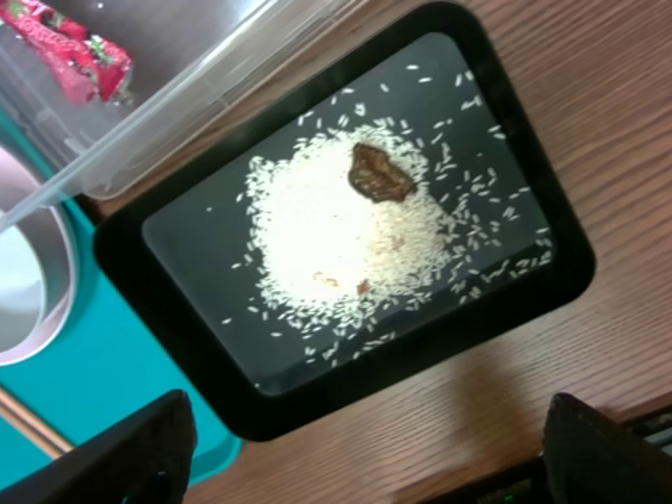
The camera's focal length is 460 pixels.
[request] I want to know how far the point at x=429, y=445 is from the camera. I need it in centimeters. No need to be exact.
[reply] 36 centimeters
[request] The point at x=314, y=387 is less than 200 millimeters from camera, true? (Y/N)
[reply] N
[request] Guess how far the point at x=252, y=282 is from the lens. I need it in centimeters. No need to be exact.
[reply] 33 centimeters
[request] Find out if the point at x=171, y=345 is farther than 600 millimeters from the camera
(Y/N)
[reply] N
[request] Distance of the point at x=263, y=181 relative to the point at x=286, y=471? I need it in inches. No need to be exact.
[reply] 10 inches
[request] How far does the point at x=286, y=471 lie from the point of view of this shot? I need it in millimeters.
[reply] 388 millimeters
